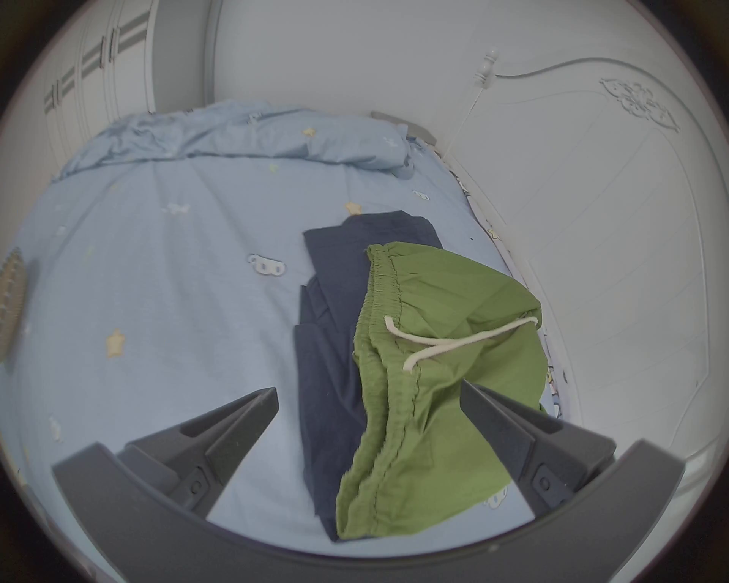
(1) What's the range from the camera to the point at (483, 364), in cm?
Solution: 19.0
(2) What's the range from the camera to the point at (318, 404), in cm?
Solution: 17.9
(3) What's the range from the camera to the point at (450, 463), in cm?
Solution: 13.9
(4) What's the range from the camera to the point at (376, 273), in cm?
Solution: 24.6
